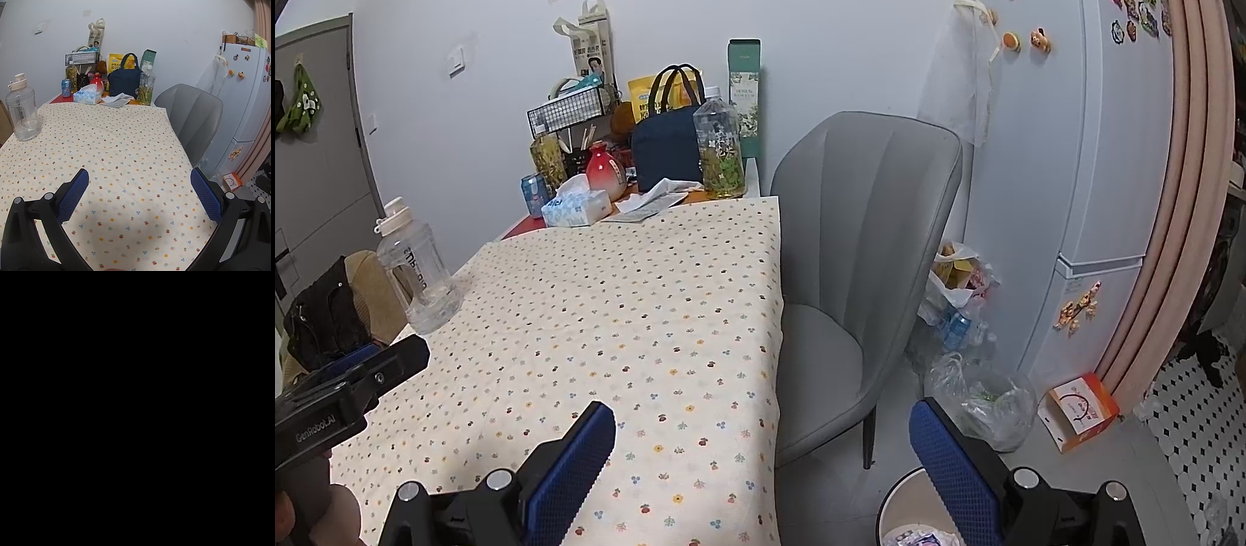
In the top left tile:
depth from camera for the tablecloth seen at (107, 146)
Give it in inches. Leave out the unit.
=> 15.3
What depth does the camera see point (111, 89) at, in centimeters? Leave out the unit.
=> 75.3
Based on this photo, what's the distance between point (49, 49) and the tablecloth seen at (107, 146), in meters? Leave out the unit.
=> 1.122
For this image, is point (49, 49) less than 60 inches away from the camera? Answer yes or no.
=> yes
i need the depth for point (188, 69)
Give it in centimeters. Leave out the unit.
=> 102.2
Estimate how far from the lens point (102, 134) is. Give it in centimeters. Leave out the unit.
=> 43.4
